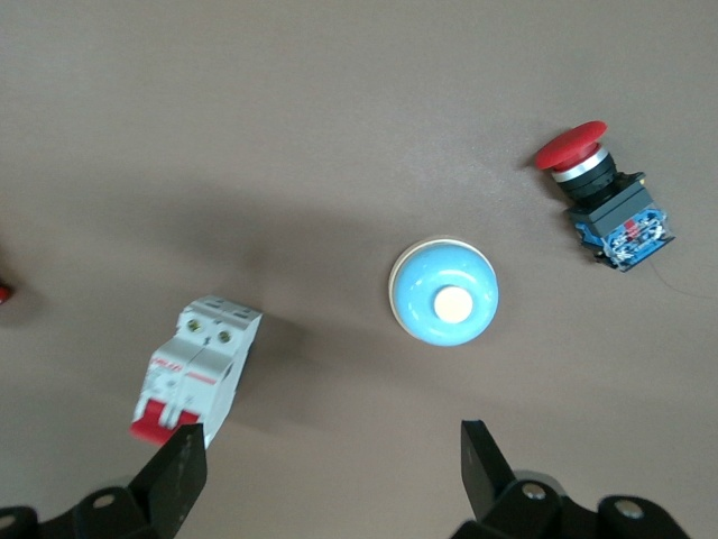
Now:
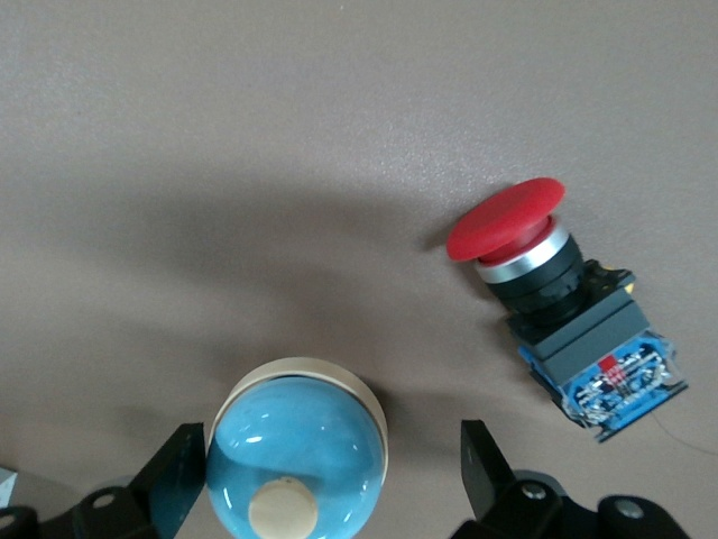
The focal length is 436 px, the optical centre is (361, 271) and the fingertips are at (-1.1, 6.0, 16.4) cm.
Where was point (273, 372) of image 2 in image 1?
[427, 242]
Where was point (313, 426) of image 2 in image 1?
[461, 264]
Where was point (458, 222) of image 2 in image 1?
[541, 149]
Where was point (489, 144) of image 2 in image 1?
[557, 105]
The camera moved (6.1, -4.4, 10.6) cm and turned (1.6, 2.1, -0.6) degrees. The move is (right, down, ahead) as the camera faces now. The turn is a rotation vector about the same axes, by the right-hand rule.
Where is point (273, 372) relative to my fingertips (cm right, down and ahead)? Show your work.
Match in image 1: (427, 242)
Lens distortion: small
With the camera's turn undone = (427, 242) rotated by (-1.6, -2.1, 0.6) degrees = (411, 255)
Parallax in x = 411 - 273 = 138 px
Pixels from centre = 411 - 361 = 50 px
Depth = (focal length × move right - pixels from centre × move ahead) / parallax = (436 × 6.1 - 50 × 10.6) / 138 = (2659.6 - 530) / 138 = 2129.6 / 138 = 15.4 cm
Right of the camera = (x - centre x) × depth / focal length = (273 - 361) × 15.4 / 436 = -3.1 cm
Down from the camera = (y - centre y) × depth / focal length = (372 - 271) × 15.4 / 436 = 3.6 cm
Offset = (right, down, depth) - fingertips = (-3.1, 3.6, 15.4) - (-1.1, 6.0, 16.4) = (-2.0, -2.4, -1.0) cm
If I closed now, would that point be between the fingertips? no
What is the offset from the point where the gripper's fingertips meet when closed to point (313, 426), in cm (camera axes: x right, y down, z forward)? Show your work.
Match in image 1: (461, 264)
Lens distortion: small
With the camera's turn undone = (461, 264) rotated by (-1.6, -2.1, 0.6) degrees = (444, 277)
Parallax in y = 277 - 426 = -149 px
Pixels from centre = 277 - 271 = 6 px
Depth = (focal length × move down - pixels from centre × move ahead) / parallax = (436 × (-4.4) - 6 × 10.6) / (-149) = (-1918.4 - 63.6) / (-149) = -1982 / (-149) = 13.3 cm
Right of the camera = (x - centre x) × depth / focal length = (313 - 361) × 13.3 / 436 = -1.5 cm
Down from the camera = (y - centre y) × depth / focal length = (426 - 271) × 13.3 / 436 = 4.7 cm
Offset = (right, down, depth) - fingertips = (-1.5, 4.7, 13.3) - (-1.1, 6.0, 16.4) = (-0.4, -1.3, -3.1) cm
If I closed now, would that point be between the fingertips? maybe
